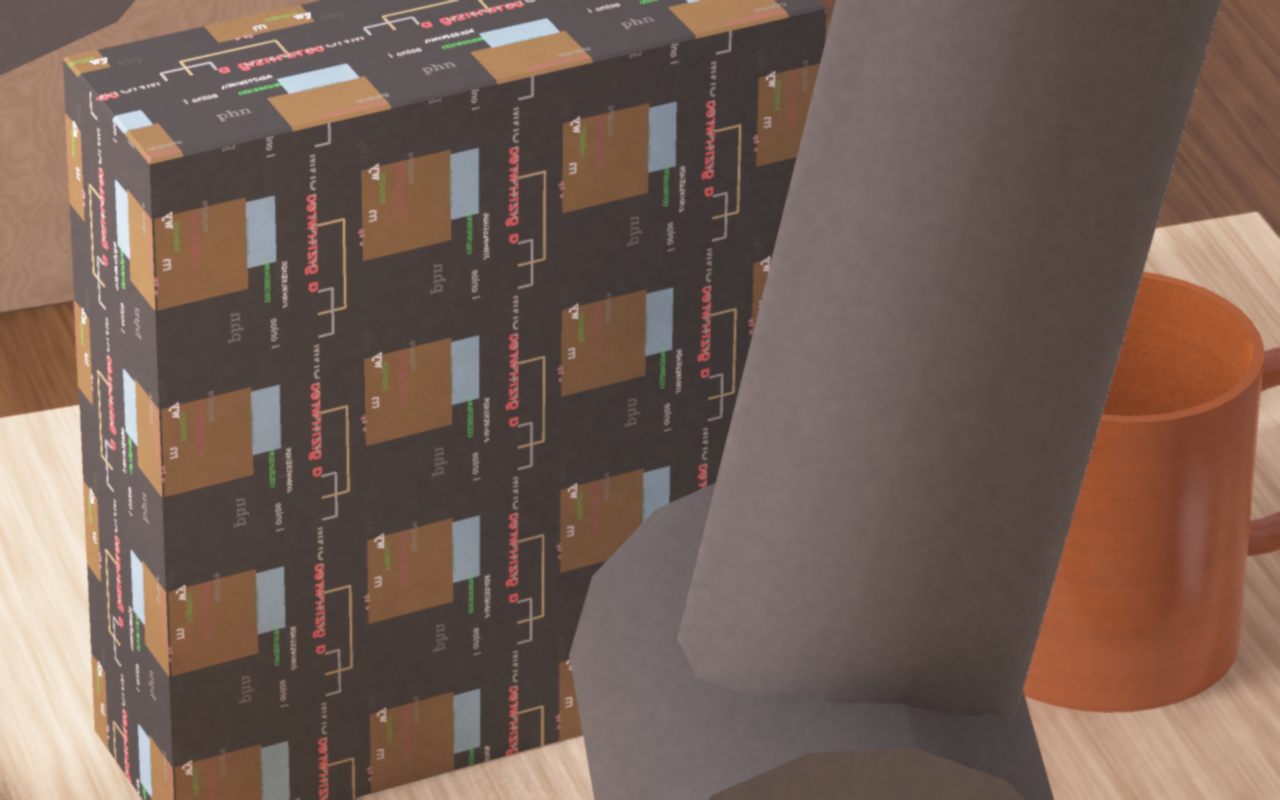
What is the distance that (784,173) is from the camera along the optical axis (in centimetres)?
145.5

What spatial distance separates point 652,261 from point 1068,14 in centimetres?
27.4

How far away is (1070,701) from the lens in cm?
153.1

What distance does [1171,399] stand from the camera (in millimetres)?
1557

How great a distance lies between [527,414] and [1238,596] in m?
0.21

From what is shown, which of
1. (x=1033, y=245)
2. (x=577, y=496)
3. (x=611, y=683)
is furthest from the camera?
(x=577, y=496)

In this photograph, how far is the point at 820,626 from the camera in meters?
1.28

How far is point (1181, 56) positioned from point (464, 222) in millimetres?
257

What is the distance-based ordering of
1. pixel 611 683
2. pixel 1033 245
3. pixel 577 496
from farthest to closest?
pixel 577 496 → pixel 611 683 → pixel 1033 245

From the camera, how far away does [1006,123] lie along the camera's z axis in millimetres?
1207

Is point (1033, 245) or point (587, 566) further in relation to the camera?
point (587, 566)

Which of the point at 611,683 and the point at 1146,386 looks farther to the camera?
the point at 1146,386

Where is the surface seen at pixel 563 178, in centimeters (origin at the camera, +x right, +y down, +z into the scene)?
(-1.9, -5.4, 142.4)

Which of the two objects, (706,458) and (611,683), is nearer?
(611,683)

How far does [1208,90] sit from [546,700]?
178.7cm

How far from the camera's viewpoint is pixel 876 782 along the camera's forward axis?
4.176 ft

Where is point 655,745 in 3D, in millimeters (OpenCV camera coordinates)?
(3, 77, 1303)

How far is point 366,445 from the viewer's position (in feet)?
4.72

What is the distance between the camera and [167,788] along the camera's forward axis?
1.47 metres

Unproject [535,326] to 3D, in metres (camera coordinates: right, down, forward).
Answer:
(-0.026, -0.018, 1.443)

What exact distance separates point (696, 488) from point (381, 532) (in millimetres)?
89

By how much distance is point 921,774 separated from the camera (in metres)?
1.27

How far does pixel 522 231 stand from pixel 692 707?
174 millimetres
